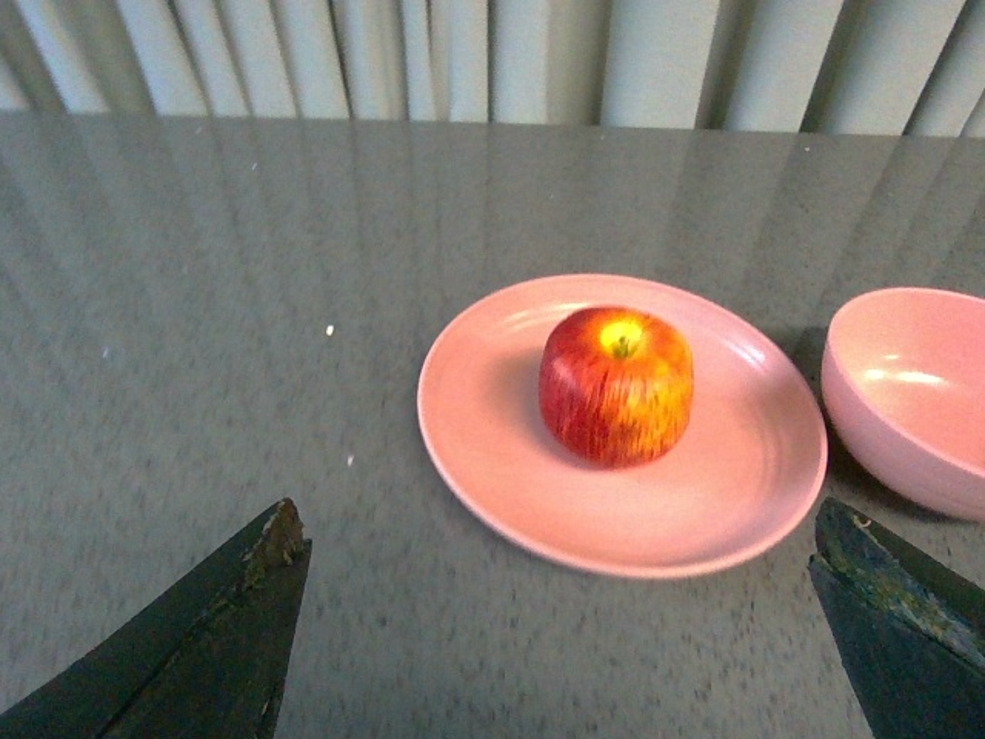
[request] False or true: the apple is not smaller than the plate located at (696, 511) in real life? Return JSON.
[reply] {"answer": "false"}
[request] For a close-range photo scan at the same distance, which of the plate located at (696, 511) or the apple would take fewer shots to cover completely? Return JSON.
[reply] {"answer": "the apple"}
